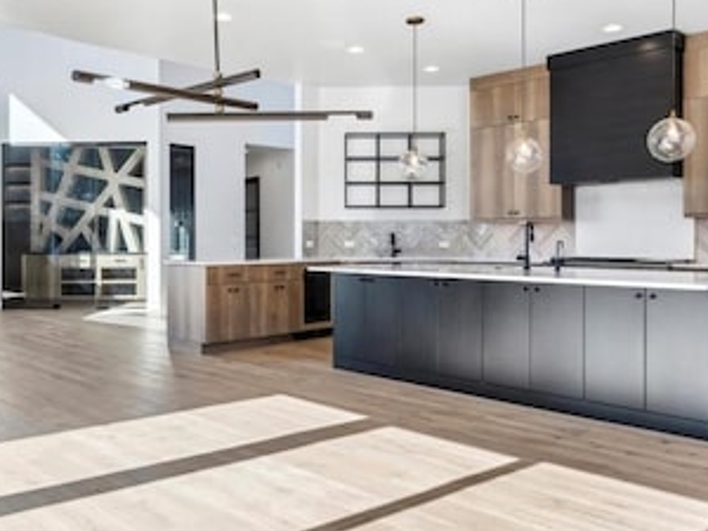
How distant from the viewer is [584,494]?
3.00 metres

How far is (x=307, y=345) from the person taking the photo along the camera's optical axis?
7307 millimetres

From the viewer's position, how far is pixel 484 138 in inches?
320

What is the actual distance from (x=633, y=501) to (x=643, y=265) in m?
4.43

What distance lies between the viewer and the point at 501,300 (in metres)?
4.70

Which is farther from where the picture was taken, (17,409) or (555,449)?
(17,409)

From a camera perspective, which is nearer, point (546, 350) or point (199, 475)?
point (199, 475)

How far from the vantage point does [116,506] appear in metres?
2.82

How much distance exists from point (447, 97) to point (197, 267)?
3.90 m

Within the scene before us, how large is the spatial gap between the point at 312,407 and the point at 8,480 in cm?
194

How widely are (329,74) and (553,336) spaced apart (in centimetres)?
491

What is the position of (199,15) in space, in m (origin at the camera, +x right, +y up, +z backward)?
(-1.38, 2.23, -5.94)

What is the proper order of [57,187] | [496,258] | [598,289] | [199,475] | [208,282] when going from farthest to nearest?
[57,187]
[496,258]
[208,282]
[598,289]
[199,475]

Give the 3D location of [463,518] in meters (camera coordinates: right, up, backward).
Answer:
(0.42, -0.98, -2.73)

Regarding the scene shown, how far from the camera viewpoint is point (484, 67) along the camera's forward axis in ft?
25.4

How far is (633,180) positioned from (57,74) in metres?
8.10

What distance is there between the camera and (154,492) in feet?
9.79

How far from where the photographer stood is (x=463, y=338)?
4912 mm

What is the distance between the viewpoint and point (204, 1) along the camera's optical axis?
18.3 ft

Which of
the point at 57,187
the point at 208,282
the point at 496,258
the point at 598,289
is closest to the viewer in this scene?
the point at 598,289

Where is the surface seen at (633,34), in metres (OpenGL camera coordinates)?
(2.65, 2.21, -6.54)

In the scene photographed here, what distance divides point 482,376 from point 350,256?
4058 mm

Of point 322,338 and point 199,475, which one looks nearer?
point 199,475
